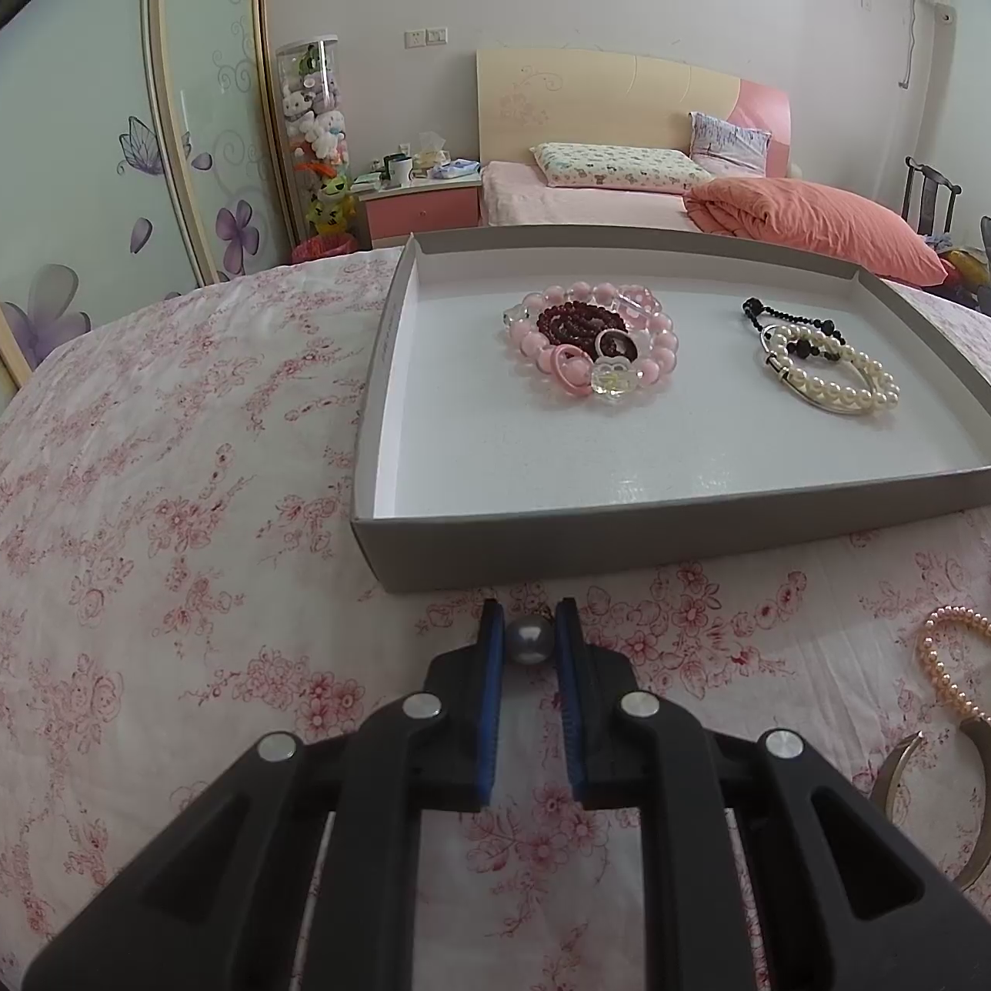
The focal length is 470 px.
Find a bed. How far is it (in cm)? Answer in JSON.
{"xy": [608, 200], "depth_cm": 130.1}
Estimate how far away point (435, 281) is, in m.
0.25
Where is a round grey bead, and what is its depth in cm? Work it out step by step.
Pixel: (528, 638)
Opposite edges: (530, 615), (530, 665)
Size in pixels = 665 - 615 = 50 px
Actual size: about 1.3 cm
Depth = focal length * actual size / size in pixels = 470 * 1.3 / 50 = 12.2 cm
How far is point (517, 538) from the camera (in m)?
0.12
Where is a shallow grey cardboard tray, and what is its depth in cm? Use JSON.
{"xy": [685, 530], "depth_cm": 12.3}
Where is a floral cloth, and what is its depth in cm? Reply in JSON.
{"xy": [145, 538], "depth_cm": 14.3}
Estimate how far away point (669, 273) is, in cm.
26.3
